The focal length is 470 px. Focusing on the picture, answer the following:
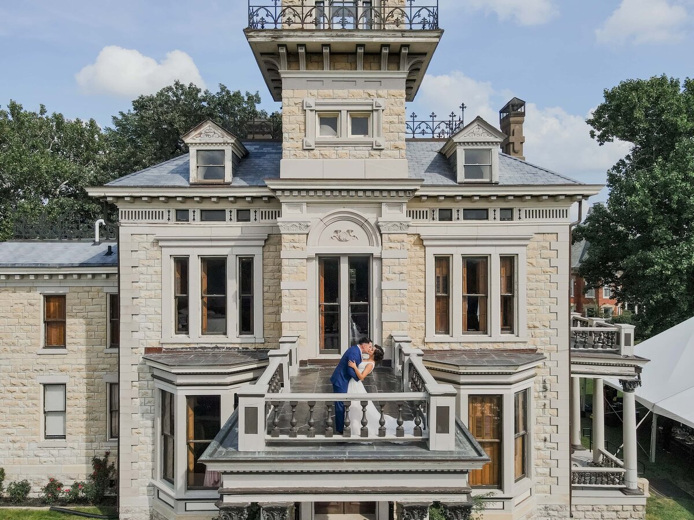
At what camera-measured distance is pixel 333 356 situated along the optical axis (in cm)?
1289

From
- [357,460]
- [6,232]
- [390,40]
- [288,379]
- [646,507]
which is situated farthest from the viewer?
[6,232]

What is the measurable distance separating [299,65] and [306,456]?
1007 cm

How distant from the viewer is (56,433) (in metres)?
15.6

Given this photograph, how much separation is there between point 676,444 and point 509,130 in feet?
49.4

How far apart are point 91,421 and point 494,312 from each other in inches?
526

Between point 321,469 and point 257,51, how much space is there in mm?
10526

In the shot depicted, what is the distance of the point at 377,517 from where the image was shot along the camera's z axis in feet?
37.1

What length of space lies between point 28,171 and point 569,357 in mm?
34185

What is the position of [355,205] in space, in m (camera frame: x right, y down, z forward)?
(0.24, -1.45, 12.63)

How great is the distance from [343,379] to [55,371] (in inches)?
484

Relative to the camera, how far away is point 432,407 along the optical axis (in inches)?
292

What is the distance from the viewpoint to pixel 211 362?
12.1 meters

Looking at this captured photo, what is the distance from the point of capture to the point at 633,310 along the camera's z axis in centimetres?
3288

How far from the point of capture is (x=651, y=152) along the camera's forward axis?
24172 mm

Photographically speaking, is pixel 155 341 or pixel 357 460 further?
pixel 155 341

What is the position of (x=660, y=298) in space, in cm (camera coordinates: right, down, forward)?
(1477, 181, 2223)

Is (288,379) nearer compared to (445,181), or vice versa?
(288,379)

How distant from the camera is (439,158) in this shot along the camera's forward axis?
49.3 feet

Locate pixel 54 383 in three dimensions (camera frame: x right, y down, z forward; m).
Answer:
(-9.67, 4.08, 15.62)

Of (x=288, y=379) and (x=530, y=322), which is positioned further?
(x=530, y=322)

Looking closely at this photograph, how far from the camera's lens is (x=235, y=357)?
41.5 feet

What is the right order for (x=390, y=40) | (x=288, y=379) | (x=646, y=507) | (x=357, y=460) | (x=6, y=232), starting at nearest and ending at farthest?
(x=357, y=460) → (x=288, y=379) → (x=390, y=40) → (x=646, y=507) → (x=6, y=232)
